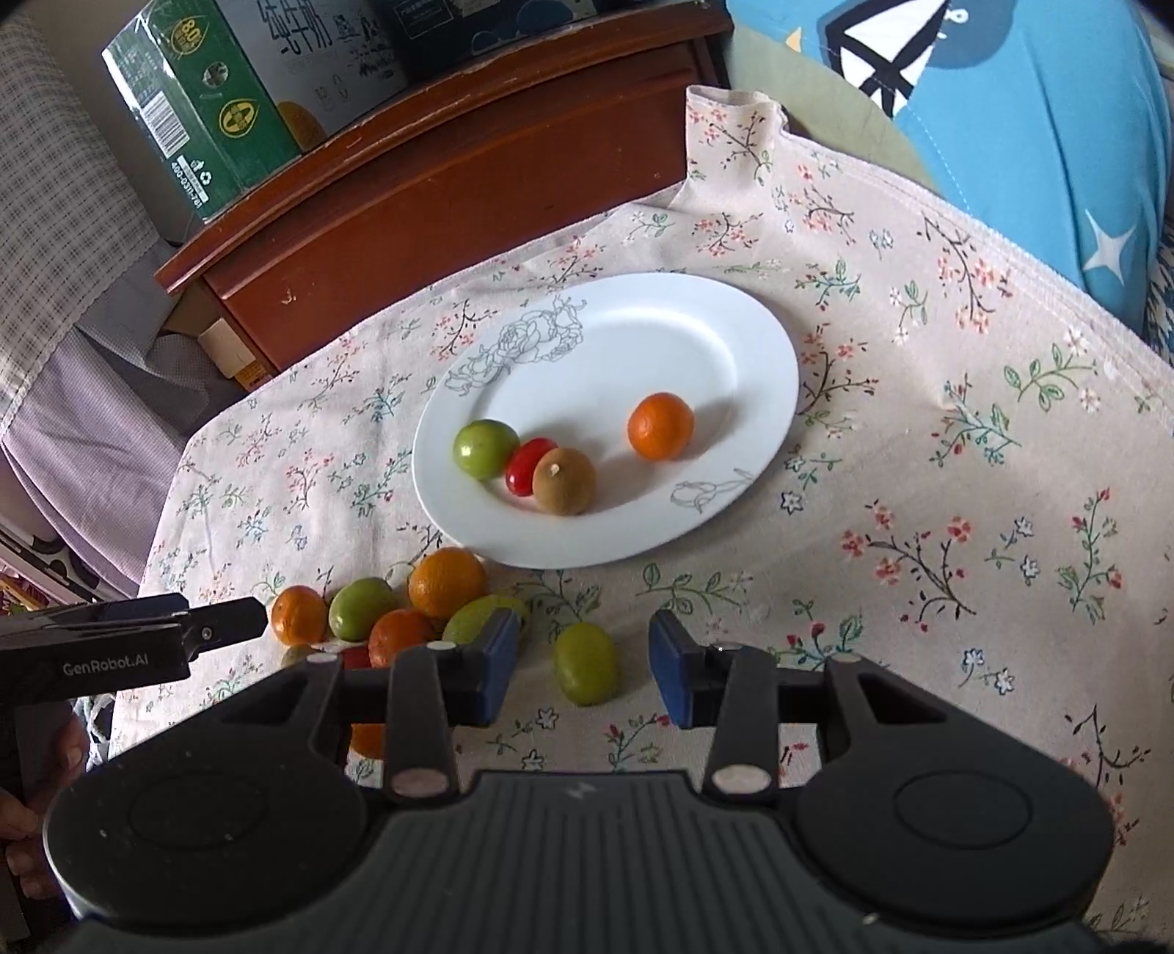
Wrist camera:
Operator: Ignore everything else; how wide is the lone green fruit at [585, 663]?
Robot: Around 24mm, I'd say.
Operator: Could you tell me how far apart the red tomato at [529, 464] and the brown longan at [563, 481] really are?
Robot: Best guess: 28mm.
Operator: Please compute the straight-line distance between the lone green fruit at [585, 663] and the white plate at [764, 368].
Robot: approx 159mm
Operator: Of the lone green fruit at [585, 663] and the red tomato at [529, 464], which sits deeper in the scene?
Robot: The red tomato is further away.
